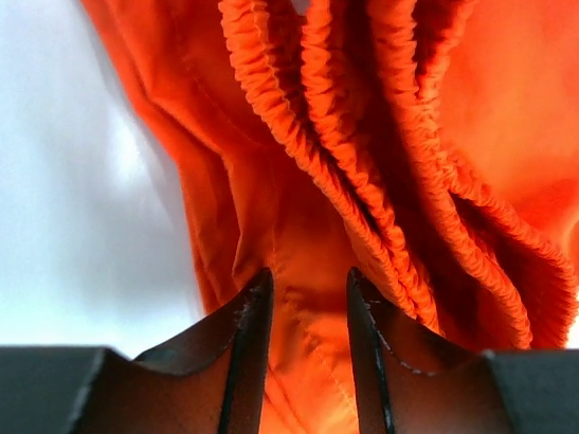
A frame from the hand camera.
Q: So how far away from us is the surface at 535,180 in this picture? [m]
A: 0.171 m.
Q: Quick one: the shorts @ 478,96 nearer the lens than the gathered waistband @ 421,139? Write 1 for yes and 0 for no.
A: 0
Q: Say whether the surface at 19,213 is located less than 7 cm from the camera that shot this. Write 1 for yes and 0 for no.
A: 0
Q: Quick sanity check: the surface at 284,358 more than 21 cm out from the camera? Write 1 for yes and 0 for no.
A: 0
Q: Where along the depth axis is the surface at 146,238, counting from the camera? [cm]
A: 13.3 cm.
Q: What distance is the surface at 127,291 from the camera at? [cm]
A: 13.1 cm.
